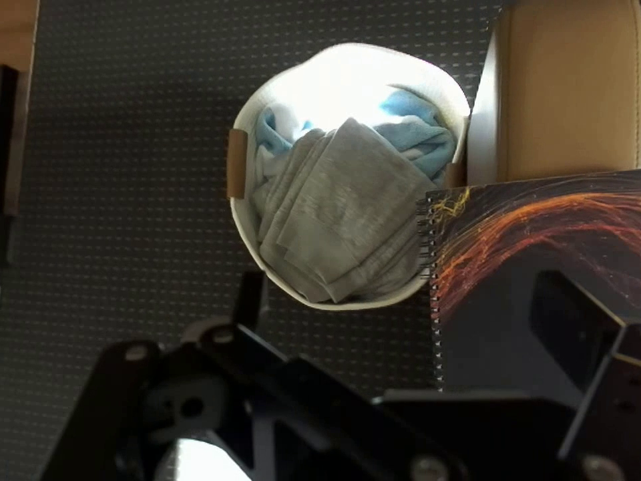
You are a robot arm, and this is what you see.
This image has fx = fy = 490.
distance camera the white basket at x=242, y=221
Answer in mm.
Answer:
806mm
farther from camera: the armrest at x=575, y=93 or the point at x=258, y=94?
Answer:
the point at x=258, y=94
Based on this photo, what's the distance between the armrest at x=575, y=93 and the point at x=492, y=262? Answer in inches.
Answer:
5.5in
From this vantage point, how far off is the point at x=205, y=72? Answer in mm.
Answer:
1199mm
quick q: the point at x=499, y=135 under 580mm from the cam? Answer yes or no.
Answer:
yes
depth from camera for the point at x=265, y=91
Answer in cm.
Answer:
81.7cm
